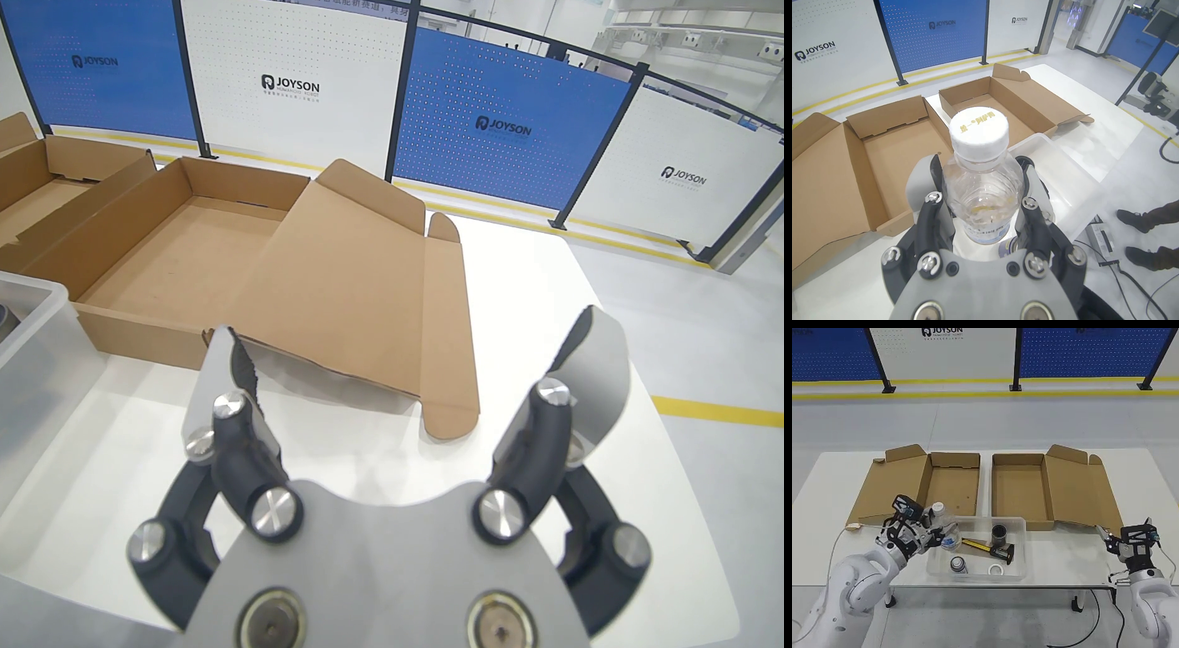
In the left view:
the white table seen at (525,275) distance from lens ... 486 mm
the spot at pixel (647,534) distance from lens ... 256 mm
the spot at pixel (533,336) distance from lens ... 398 mm
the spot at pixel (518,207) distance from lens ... 2414 mm
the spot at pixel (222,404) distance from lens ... 82 mm
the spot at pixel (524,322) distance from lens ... 412 mm
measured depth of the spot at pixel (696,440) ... 1213 mm
